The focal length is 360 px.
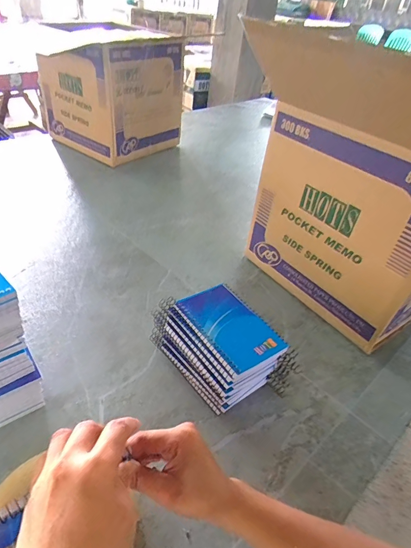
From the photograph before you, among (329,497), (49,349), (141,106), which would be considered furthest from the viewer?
(141,106)

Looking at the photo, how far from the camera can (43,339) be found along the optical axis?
519 mm

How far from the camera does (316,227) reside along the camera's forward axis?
0.554 meters

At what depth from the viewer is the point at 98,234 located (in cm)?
75.0

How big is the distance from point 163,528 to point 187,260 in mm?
439

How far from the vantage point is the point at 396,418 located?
0.475 m

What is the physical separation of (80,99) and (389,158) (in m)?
0.860

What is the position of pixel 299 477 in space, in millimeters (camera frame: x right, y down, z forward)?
(107, 233, 404)

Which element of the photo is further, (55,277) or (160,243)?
(160,243)

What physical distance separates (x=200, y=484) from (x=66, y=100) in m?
1.070

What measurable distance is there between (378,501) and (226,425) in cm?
111.8

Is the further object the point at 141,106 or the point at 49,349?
the point at 141,106

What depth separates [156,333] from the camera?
0.511 m

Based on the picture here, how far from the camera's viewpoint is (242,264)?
712mm

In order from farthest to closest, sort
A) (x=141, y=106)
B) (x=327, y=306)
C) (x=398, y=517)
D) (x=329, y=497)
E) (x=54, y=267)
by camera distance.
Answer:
1. (x=398, y=517)
2. (x=141, y=106)
3. (x=54, y=267)
4. (x=327, y=306)
5. (x=329, y=497)

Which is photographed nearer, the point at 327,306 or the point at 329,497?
the point at 329,497

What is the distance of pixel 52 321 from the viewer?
54.7cm

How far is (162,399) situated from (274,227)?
34.5cm

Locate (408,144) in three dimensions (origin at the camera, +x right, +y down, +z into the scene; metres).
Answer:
(0.222, -0.141, 0.401)

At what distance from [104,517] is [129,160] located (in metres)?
0.978

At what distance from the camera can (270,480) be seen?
1.305ft

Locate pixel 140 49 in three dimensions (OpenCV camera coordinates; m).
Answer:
(-0.161, -0.555, 0.910)

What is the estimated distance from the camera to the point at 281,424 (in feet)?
1.488
